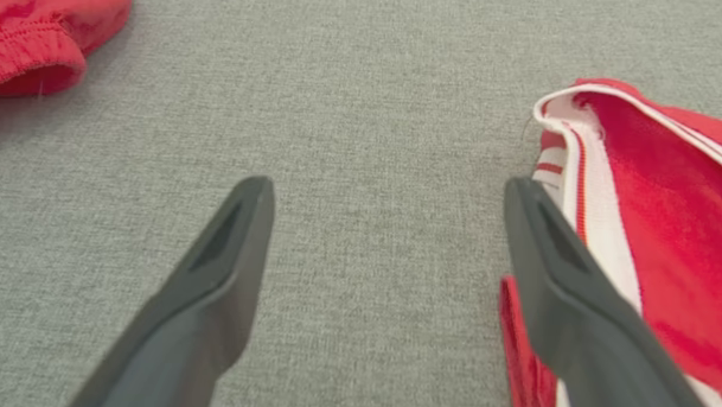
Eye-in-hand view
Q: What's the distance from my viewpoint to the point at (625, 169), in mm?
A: Around 183 mm.
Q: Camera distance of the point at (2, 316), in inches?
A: Around 6.9 in.
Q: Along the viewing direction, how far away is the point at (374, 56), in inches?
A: Around 10.4 in.
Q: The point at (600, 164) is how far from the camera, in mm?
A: Around 178 mm.
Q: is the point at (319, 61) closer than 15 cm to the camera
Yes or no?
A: No.
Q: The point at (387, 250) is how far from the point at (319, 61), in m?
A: Around 0.111 m.
